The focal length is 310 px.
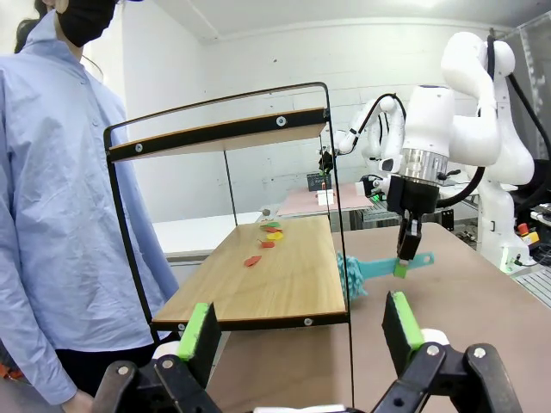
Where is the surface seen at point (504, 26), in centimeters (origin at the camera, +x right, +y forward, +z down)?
(313.6, 286.7, -254.0)

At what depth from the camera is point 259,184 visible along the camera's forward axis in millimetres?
3638

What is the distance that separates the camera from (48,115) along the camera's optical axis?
0.37m

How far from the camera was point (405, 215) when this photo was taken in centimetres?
51.2

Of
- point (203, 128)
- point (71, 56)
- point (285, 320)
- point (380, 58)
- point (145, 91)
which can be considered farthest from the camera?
point (380, 58)

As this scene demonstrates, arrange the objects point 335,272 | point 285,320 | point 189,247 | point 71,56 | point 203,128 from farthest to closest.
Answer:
point 189,247
point 71,56
point 335,272
point 285,320
point 203,128

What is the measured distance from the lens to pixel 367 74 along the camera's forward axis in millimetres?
3295

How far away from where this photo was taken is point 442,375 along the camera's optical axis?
81mm

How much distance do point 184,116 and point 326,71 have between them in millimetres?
1712

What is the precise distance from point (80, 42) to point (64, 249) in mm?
387

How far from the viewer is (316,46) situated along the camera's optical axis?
3.28 meters

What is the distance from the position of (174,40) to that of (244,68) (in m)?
1.02

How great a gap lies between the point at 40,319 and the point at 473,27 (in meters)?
4.75

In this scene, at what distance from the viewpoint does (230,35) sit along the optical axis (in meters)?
3.31

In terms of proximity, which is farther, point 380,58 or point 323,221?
point 380,58

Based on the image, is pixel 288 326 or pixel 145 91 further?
pixel 145 91

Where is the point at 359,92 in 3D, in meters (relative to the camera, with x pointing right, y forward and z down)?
(0.970, 3.343, -1.373)

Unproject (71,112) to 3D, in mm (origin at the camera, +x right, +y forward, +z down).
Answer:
(-336, 416, -162)

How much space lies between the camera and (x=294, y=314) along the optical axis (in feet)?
0.92

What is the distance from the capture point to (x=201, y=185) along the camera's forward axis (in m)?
2.99

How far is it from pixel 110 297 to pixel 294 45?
3565 mm

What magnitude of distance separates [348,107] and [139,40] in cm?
234.7

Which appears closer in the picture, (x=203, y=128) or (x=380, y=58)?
(x=203, y=128)
